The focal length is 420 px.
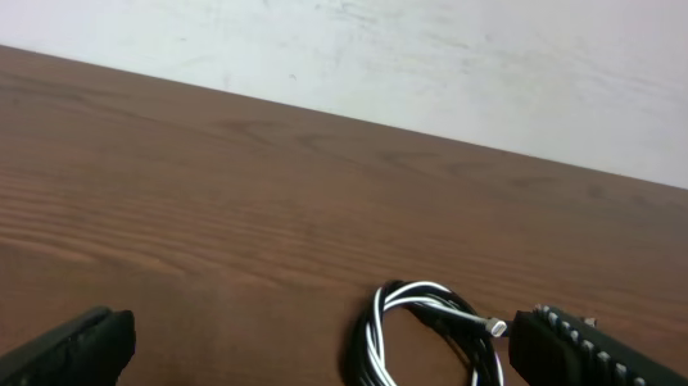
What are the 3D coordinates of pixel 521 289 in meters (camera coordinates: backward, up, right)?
(-0.393, -0.089, 0.163)

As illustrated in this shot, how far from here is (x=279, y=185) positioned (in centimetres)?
42.3

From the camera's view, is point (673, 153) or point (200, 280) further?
point (673, 153)

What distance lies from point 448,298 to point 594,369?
9.82 inches

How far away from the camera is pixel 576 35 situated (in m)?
0.57

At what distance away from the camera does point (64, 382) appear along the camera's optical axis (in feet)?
0.24

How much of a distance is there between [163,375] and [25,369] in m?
0.20

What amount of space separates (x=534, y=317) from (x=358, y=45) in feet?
1.65

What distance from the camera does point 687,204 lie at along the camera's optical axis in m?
0.69

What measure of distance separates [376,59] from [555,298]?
0.35 meters

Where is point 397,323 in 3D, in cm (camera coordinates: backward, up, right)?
(-31.5, -9.7, 3.9)

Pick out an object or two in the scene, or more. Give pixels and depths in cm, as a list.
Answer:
- coil (428, 349): 30.3 cm

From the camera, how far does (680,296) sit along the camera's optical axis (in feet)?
1.51

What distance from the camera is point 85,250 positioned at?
0.29 m

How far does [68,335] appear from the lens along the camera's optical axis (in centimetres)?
7.3

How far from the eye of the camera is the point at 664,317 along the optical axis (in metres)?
0.42

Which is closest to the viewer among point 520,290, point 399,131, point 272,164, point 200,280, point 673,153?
point 200,280

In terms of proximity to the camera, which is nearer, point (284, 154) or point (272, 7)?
point (284, 154)
